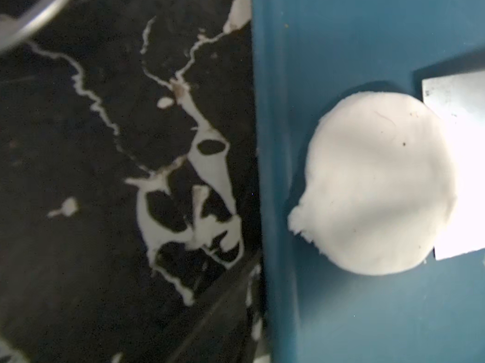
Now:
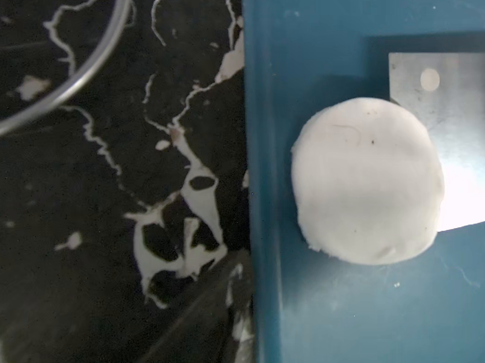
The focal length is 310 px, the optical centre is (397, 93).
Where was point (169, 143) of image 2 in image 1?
[173, 101]
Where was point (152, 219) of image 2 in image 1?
[156, 186]
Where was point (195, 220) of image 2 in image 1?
[205, 188]
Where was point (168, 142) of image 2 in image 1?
[172, 100]
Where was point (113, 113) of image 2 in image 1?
[106, 63]
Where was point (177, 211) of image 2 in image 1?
[184, 178]
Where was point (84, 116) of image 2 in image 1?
[72, 66]
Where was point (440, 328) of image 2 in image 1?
[466, 308]
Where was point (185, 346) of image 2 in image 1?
on the gripper
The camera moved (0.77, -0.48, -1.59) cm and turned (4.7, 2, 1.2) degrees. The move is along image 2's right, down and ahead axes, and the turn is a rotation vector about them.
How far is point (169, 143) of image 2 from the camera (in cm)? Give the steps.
Match in image 1: (173, 101)
Lens distortion: small
Without the rotation = (173, 101) rotated by (-4.7, -2, -1.2) degrees = (155, 132)
Disparity in x = 155 - 169 = -14 px
Pixels from centre = 155 - 397 = -242 px
Depth = (focal length * move right - pixels from centre * move ahead) / disparity = (310 * 0.77 - (-242) * (-1.59)) / (-14) = (238.7 - 384.78) / (-14) = -146.08 / (-14) = 10.4 cm
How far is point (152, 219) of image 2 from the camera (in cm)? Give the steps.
Match in image 1: (156, 186)
Lens distortion: small, but non-square pixels can throw off triangulation
Estimated depth: about 9.7 cm
